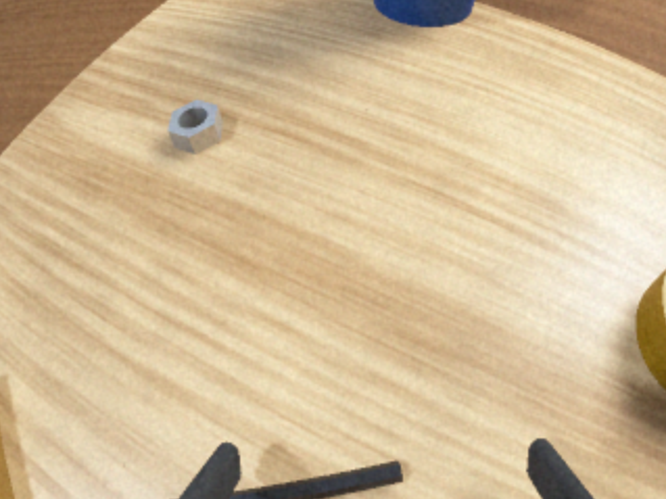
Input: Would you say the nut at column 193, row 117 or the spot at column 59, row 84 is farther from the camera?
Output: the spot at column 59, row 84
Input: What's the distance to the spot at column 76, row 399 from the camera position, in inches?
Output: around 5.6 inches
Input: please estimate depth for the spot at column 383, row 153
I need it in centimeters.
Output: around 18.7 centimeters
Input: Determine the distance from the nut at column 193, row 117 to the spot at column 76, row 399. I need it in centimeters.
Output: around 11.8 centimeters
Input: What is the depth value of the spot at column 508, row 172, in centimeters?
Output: around 17.9 centimeters
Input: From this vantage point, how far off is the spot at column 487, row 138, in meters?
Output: around 0.189 meters
